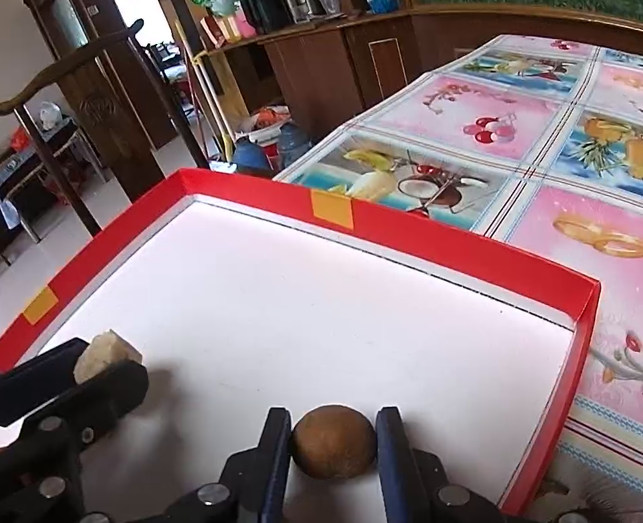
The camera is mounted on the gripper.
Input: Distance from camera to point (575, 91): does it exceed 640 millimeters?
Output: nope
Input: is point (12, 231) nearer to camera compared to the round brown fruit seen at (333, 442)
Output: nope
Input: Along the optical axis, what's the offset from point (520, 490) to point (535, 122)? Tell me briefly.
Output: The additional distance from the camera to point (535, 122), beyond point (520, 490), is 182 millimeters.
Input: How far back from the lens is point (386, 50)? Tell me briefly.
Output: The camera sees point (386, 50) at a depth of 1216 millimeters.
Input: What's the distance from my viewpoint to point (451, 452)? Tell me briefly.
Output: The range from the camera to point (451, 452) is 108 millimeters.
Input: How far is point (347, 104) from where the picture was taken? Tell me briefly.
Output: The range from the camera to point (347, 104) is 1390 millimeters.
Input: Work out how far point (520, 490) is from the round brown fruit seen at (333, 442). Tell me briefly.
Output: From point (520, 490) to the round brown fruit seen at (333, 442) it is 53 millimeters.
